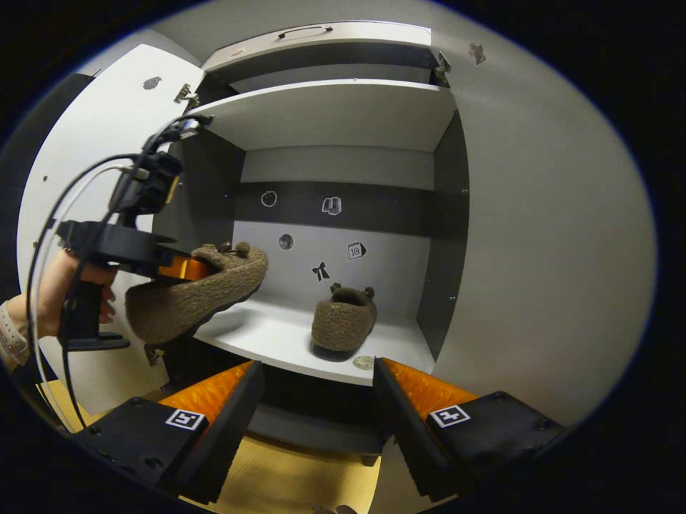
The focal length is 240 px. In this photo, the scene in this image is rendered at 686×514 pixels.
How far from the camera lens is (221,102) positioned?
28.3 cm

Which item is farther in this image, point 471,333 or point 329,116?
point 329,116

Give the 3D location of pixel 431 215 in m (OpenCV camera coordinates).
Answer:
(0.198, -0.103, 0.475)

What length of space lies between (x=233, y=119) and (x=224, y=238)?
335 millimetres

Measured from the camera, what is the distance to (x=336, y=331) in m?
0.282

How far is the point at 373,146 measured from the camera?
1.602 ft

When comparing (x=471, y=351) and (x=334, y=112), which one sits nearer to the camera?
(x=471, y=351)

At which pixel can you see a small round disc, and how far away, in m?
(364, 363), 0.275 m

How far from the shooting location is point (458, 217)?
298 millimetres

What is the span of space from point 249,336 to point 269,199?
1.259 feet

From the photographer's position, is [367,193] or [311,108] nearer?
[311,108]

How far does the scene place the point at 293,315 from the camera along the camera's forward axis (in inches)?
16.97

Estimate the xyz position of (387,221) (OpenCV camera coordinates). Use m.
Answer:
(0.100, -0.088, 0.493)

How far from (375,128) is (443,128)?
138 millimetres

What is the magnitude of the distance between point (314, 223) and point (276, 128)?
268 mm

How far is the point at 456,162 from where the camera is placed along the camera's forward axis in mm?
298

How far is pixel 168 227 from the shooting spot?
0.336 meters

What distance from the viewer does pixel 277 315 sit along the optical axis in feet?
1.364
